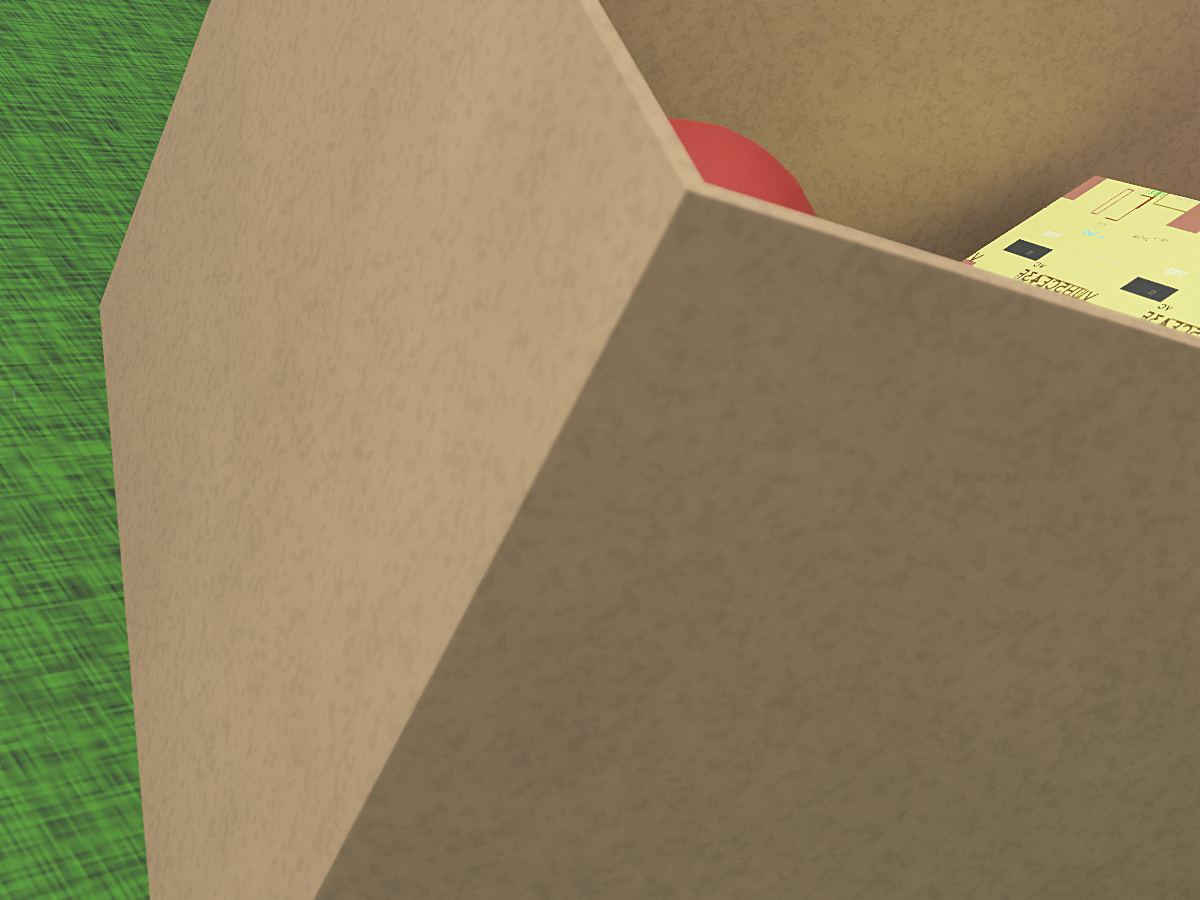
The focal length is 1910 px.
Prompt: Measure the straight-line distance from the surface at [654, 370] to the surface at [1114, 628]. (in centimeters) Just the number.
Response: 11.0

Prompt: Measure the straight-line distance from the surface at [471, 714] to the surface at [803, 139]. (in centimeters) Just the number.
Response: 34.7

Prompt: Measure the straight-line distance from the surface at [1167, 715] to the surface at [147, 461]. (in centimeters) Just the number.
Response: 26.6

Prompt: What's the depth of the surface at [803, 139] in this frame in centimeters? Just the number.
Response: 61.2

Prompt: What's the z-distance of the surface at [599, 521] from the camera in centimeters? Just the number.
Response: 28.9

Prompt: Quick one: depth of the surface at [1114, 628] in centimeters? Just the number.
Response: 33.4

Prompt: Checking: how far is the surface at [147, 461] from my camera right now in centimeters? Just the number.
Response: 49.3

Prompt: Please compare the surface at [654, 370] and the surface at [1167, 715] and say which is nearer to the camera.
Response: surface at [654, 370]

